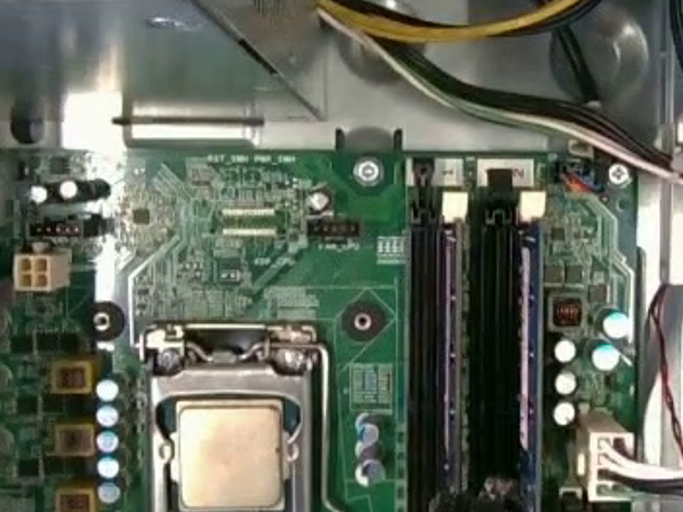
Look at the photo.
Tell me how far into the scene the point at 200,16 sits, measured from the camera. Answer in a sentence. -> That's 0.09 m.
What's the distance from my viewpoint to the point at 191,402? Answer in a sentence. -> I'd estimate 0.23 m.
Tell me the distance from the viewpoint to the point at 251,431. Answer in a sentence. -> That's 0.22 m.
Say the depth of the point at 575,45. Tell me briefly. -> Approximately 0.22 m.
